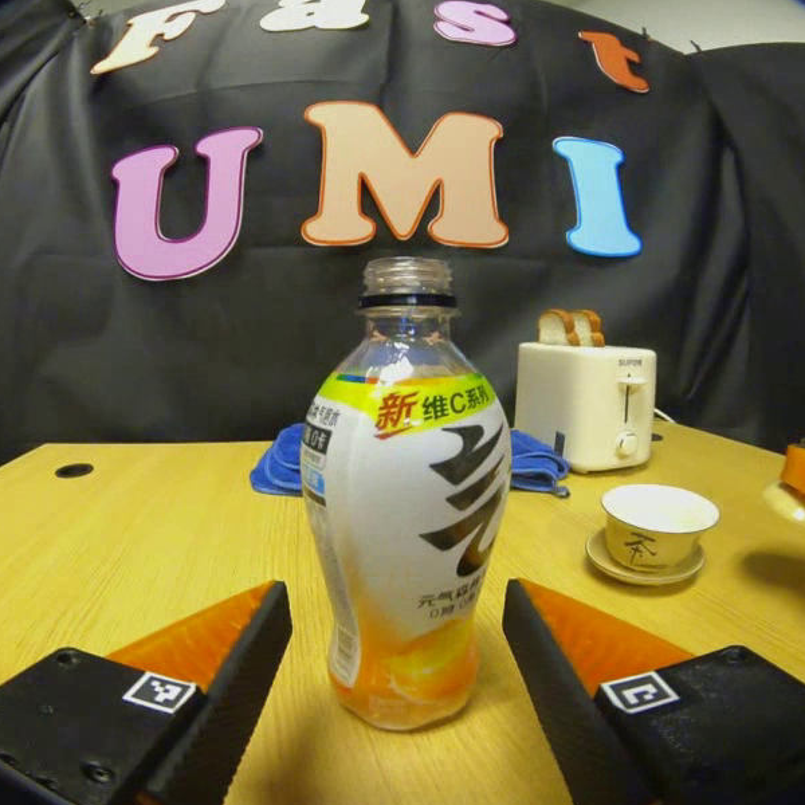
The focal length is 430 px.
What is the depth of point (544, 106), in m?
0.687
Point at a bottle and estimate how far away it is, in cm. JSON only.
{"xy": [404, 443], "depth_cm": 11.1}
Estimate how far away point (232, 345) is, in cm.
67.3
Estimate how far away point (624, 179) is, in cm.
72.7
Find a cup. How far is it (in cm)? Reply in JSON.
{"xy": [643, 550], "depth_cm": 24.7}
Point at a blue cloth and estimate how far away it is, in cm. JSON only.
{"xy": [541, 466], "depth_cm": 47.2}
